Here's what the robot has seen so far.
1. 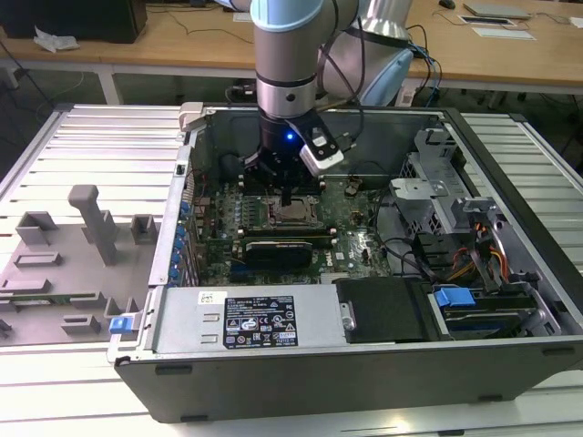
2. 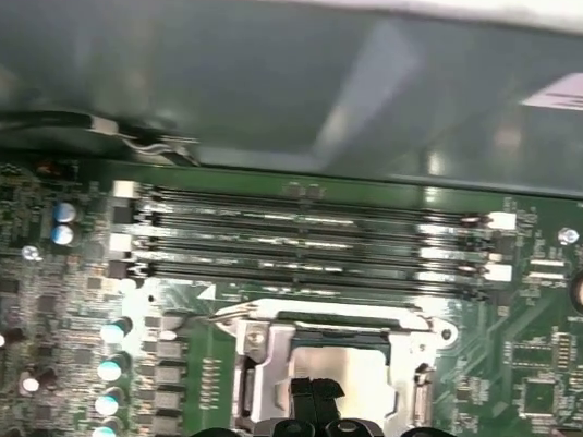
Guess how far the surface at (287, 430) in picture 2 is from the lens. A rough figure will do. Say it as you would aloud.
eleven centimetres

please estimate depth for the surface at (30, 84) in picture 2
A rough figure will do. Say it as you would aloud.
eleven centimetres

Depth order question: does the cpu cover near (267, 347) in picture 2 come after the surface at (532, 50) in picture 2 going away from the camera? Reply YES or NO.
YES

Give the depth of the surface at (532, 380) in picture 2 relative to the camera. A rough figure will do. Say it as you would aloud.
nineteen centimetres

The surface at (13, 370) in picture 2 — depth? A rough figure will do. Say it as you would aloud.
seventeen centimetres

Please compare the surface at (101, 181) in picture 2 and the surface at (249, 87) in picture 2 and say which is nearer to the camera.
the surface at (249, 87) in picture 2

